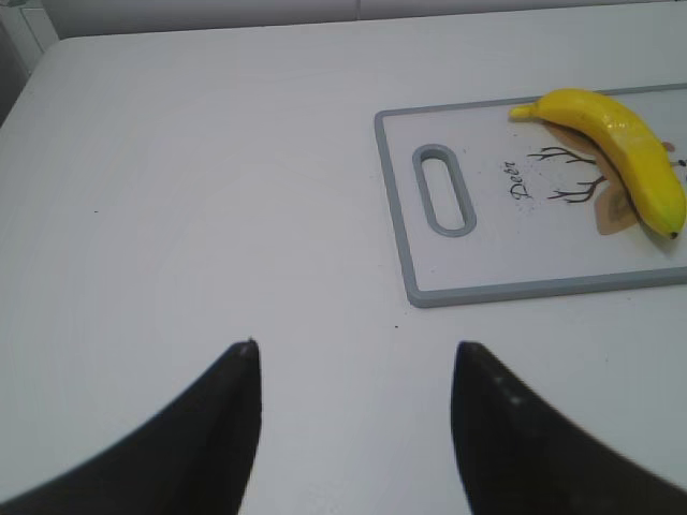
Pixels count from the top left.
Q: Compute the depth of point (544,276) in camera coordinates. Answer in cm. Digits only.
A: 39.6
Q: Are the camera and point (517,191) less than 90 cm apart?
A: yes
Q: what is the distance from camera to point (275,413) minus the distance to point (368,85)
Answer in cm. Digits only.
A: -22.1
